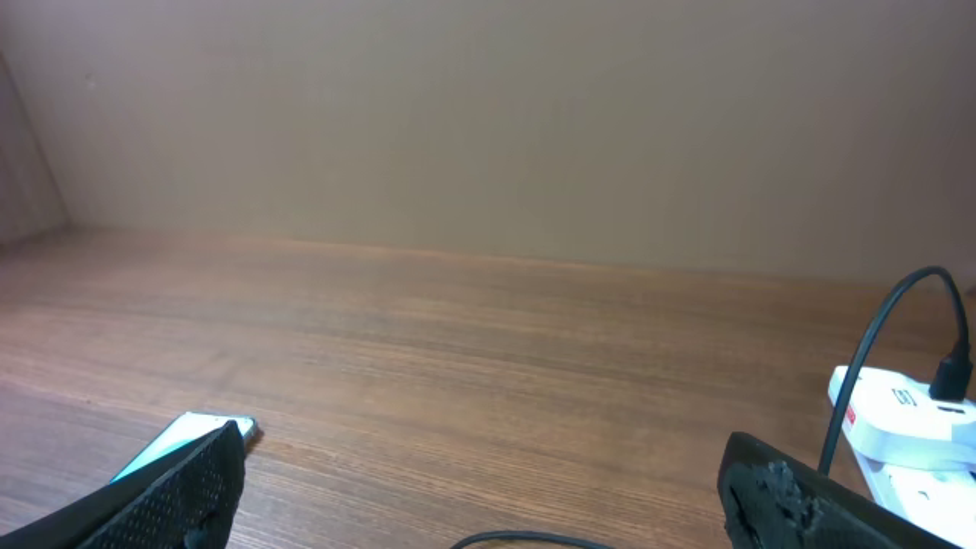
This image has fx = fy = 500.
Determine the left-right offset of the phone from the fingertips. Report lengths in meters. 0.227m to the left.
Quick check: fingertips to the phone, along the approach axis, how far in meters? 0.221m.
